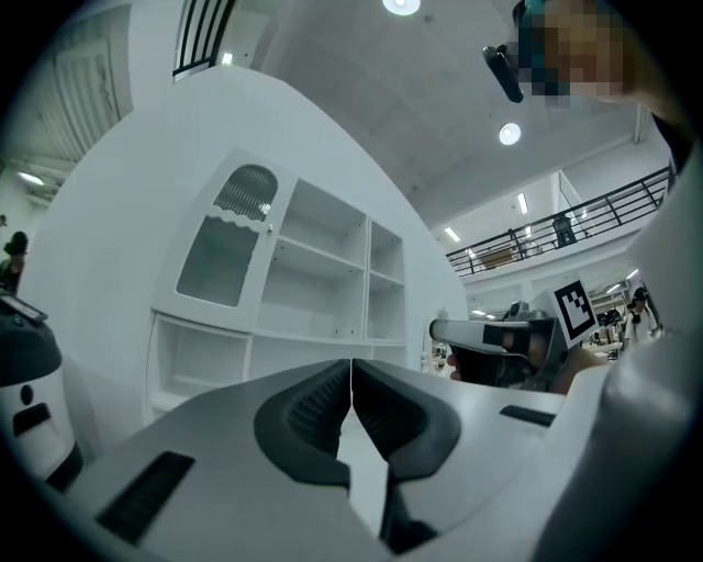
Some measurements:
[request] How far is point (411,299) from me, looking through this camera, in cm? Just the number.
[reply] 132.6
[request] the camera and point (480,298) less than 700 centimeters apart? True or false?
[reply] true
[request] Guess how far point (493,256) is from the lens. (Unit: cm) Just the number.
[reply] 384.2
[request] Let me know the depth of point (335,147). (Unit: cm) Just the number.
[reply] 130.9
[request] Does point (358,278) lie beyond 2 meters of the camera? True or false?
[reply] false
